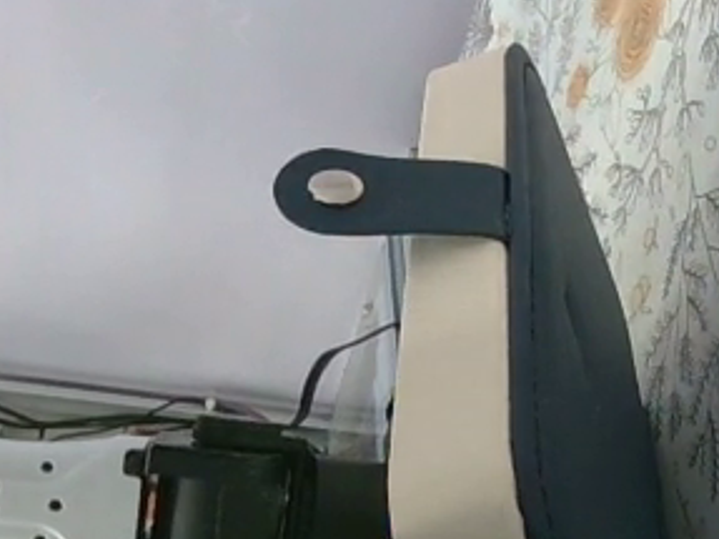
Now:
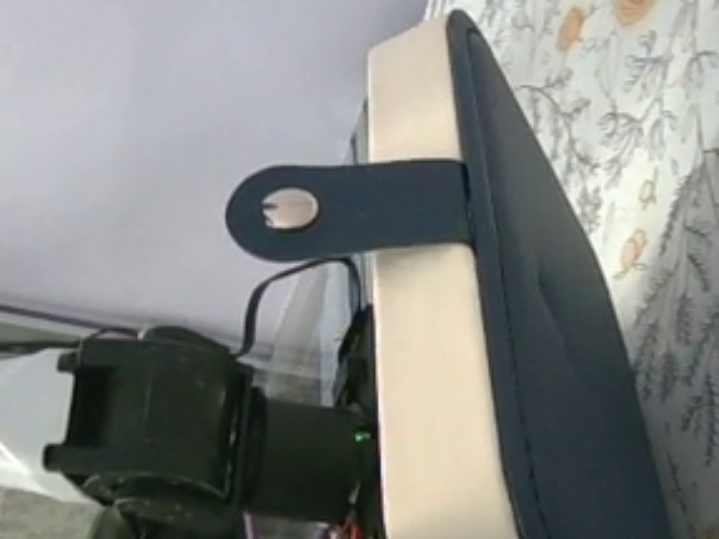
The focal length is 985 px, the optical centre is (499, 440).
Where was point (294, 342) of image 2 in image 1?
[354, 401]
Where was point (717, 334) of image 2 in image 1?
[716, 372]
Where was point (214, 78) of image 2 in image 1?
[261, 156]
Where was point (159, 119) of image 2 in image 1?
[212, 198]
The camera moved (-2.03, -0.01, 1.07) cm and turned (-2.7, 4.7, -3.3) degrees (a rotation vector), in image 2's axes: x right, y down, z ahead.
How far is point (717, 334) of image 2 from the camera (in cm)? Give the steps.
In image 1: (716, 372)
Lens distortion: small
With the camera's turn undone = (716, 372) rotated by (2.7, -4.7, 3.3) degrees = (638, 337)
Parallax in x = 638 − 717 = -79 px
Pixels from centre = 638 − 499 = 139 px
Depth = (focal length × move right − pixels from centre × move ahead) ÷ parallax = (985 × (-2.03) − 139 × 1.07) ÷ (-79) = (-1999.55 − 148.73) ÷ (-79) = -2148.28 ÷ (-79) = 27.2 cm
